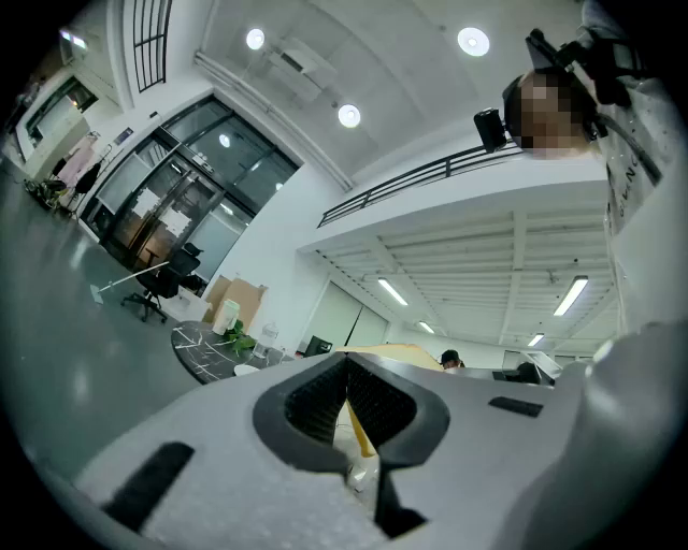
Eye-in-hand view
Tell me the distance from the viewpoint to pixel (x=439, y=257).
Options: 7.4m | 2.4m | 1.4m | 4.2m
2.4m

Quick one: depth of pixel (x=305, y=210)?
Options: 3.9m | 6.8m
3.9m

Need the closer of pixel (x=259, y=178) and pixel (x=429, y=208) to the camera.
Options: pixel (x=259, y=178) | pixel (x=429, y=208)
pixel (x=429, y=208)

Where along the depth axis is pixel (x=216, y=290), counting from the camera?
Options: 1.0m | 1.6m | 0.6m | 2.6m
2.6m

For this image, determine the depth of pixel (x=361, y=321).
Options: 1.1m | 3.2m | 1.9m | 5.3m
5.3m

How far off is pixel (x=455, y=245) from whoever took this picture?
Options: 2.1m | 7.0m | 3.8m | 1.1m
2.1m

